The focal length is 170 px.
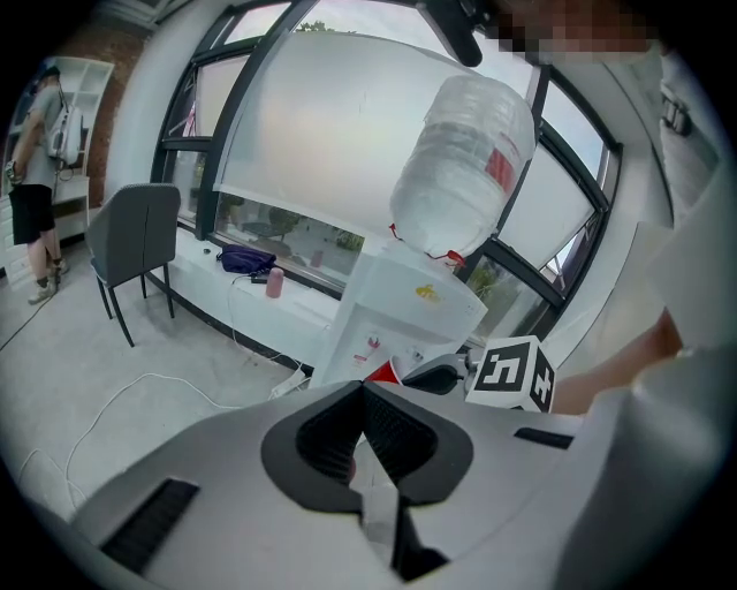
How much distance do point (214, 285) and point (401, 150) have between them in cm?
119.5

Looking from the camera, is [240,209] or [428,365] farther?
[240,209]

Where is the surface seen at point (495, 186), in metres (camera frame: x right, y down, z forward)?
(0.245, -0.210, 0.256)

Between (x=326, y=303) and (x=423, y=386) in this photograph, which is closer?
(x=423, y=386)

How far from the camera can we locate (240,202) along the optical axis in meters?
0.933

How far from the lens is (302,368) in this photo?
2.876 feet

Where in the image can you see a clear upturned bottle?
(468, 160)

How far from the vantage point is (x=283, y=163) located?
79.6 cm

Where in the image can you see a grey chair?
(134,236)

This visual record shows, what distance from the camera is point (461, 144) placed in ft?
0.766

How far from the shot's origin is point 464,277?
86.6 cm

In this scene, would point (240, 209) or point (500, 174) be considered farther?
point (240, 209)

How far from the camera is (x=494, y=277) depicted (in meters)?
1.057

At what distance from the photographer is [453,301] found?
1.032ft

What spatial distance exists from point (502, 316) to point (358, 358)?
1.346 meters

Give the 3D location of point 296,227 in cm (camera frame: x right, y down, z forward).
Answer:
(-43.1, -41.5, 97.6)

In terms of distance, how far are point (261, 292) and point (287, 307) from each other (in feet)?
0.536

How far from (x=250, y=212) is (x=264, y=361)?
0.948 metres

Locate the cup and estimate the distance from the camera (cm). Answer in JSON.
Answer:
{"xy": [379, 372], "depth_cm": 28.3}

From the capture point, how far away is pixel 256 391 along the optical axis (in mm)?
720
